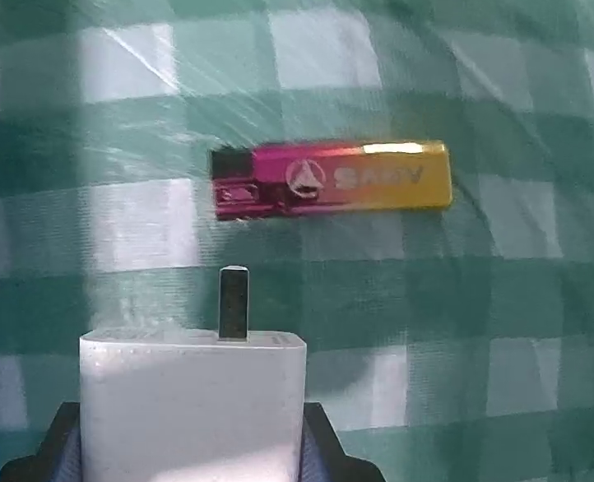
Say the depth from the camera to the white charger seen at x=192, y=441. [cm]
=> 10.1
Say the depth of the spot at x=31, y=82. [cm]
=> 16.1
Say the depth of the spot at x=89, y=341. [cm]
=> 10.0
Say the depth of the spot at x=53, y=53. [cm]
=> 16.2
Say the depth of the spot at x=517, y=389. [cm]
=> 17.8
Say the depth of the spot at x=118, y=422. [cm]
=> 9.9
